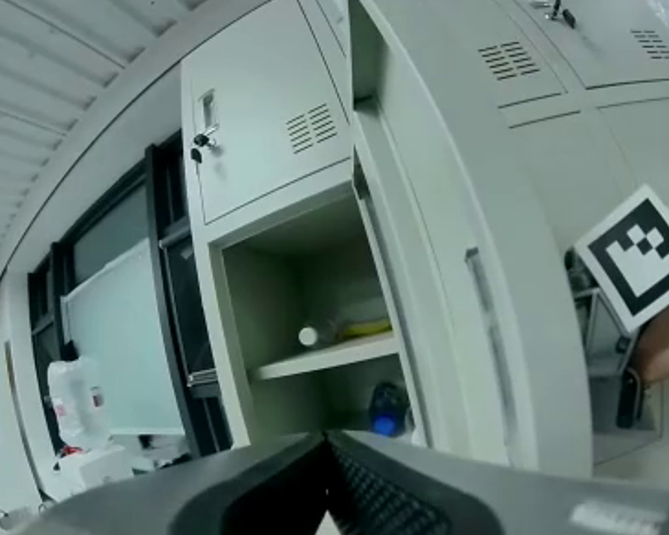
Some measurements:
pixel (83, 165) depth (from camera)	146 centimetres
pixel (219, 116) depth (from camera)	44 centimetres
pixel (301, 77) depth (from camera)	39 centimetres
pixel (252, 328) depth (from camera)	46 centimetres
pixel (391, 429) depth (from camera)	47 centimetres
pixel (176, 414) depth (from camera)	134 centimetres
